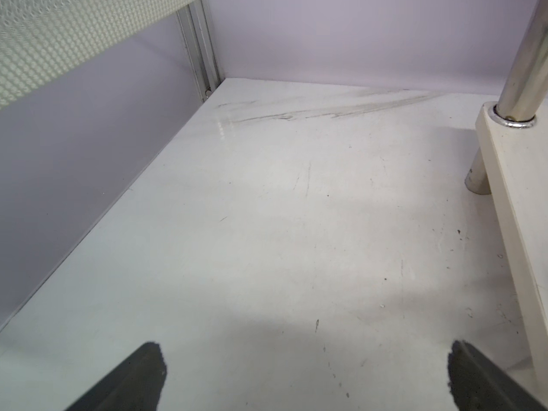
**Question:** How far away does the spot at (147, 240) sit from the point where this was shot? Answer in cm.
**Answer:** 25

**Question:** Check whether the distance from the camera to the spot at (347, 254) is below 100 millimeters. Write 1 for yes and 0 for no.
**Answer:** 0

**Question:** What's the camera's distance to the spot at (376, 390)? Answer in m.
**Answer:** 0.16

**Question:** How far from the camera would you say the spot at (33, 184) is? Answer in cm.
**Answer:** 26

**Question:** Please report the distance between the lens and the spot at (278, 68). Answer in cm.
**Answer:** 44

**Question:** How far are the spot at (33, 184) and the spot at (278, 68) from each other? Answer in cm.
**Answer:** 32

